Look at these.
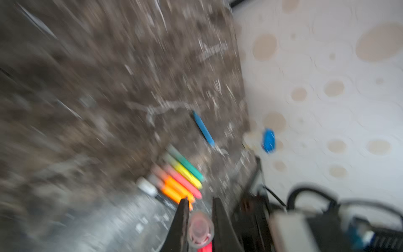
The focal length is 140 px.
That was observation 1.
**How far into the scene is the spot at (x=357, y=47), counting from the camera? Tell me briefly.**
Maybe 47.9 cm.

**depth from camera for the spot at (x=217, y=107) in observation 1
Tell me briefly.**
46.5 cm.

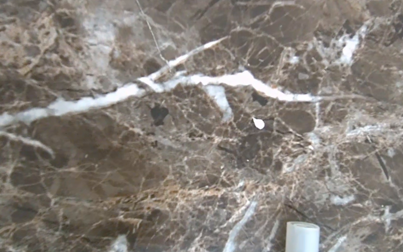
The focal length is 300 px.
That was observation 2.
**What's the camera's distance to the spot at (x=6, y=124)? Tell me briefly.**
12.0 cm.

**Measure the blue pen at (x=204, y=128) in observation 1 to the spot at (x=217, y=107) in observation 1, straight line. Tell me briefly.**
approx 12.0 cm

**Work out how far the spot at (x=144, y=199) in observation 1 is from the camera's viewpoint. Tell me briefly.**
About 25.0 cm from the camera.

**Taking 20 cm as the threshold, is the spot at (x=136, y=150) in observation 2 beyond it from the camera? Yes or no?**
no

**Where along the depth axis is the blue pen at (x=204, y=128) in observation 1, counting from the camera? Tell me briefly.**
Approximately 37.7 cm.

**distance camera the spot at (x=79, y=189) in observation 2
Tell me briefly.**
It's 12.5 cm away.

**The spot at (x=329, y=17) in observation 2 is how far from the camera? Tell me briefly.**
Approximately 16.2 cm.

